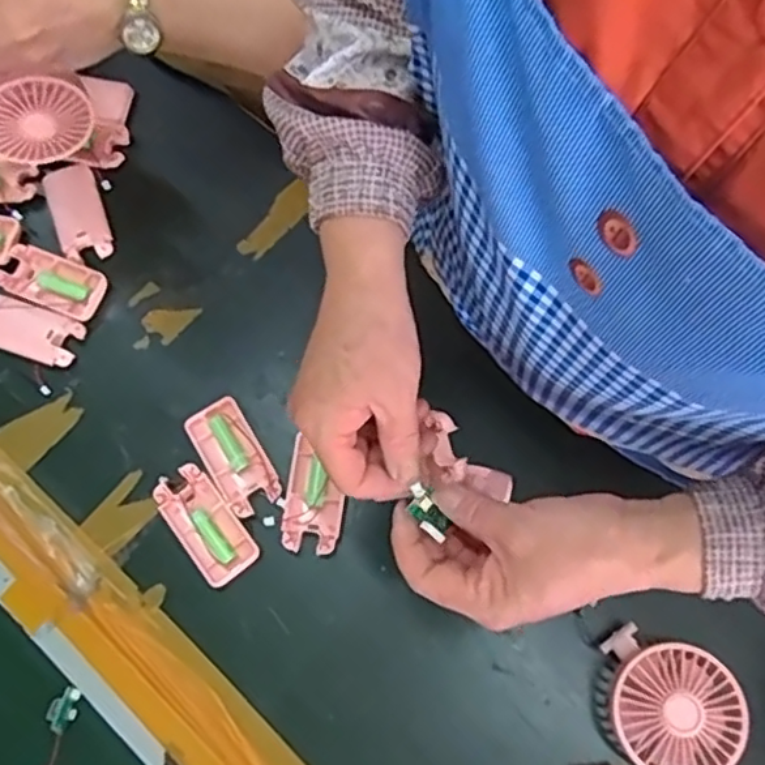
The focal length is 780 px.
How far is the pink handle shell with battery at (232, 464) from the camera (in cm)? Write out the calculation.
Opposite edges: (214, 402), (272, 502)
Actual size ≈ 9.4 cm
Apparent size = √((272 − 214)² + (502 − 402)²) = 116 px
Depth = focal length × actual size ÷ apparent size = 780 × 9.4 ÷ 116 = 63.2 cm
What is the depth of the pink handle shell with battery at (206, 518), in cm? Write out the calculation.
Opposite edges: (162, 476), (233, 580)
Actual size ≈ 9.9 cm
Apparent size = √((233 − 162)² + (580 − 476)²) = 126 px
Depth = focal length × actual size ÷ apparent size = 780 × 9.9 ÷ 126 = 61.3 cm
